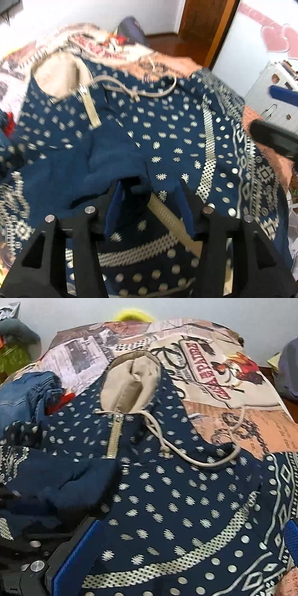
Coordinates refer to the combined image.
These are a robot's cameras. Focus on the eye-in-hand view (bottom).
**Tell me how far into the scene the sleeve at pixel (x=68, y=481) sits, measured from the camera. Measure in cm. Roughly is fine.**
26 cm

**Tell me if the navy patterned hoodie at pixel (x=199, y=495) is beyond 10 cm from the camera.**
yes

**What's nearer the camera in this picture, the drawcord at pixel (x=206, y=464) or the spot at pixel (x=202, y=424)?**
the drawcord at pixel (x=206, y=464)

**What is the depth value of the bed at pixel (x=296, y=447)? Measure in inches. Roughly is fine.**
11 in

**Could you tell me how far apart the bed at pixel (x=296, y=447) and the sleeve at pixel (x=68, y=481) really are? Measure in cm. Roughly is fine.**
33 cm

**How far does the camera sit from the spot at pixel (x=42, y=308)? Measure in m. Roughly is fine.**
1.33 m

